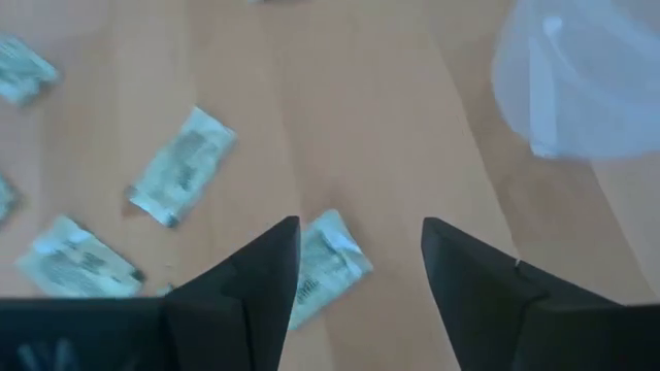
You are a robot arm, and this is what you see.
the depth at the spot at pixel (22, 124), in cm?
19.9 cm

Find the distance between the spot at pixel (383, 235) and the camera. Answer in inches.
6.3 in

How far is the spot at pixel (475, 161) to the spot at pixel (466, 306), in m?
0.103 m

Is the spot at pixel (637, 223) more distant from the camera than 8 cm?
yep

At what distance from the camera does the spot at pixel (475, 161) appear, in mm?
167 mm

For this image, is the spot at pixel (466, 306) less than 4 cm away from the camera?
nope

